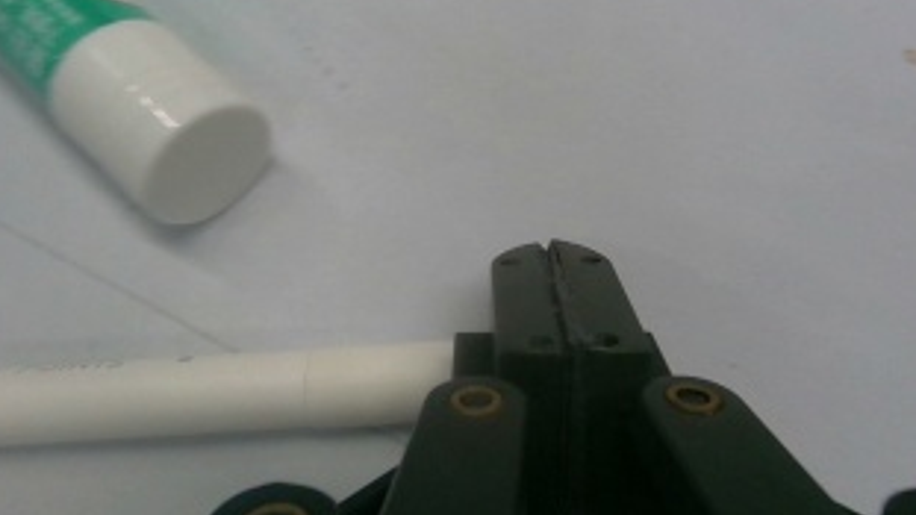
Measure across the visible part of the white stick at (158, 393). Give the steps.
Actual size ≈ 1.3 cm
Endpoints: (156, 359), (161, 435)
Size in the image = √((161 - 156)² + (435 - 359)²) = 76 px
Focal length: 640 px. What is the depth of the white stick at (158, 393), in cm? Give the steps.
Distance from the camera = focal length × actual size / size in the image = 640 × 1.3 / 76 = 10.9 cm
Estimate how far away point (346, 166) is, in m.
0.126
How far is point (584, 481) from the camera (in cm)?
7.4
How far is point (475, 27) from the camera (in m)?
0.136
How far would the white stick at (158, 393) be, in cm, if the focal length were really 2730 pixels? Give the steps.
Distance from the camera = focal length × actual size / size in the image = 2730 × 1.3 / 76 = 46.7 cm
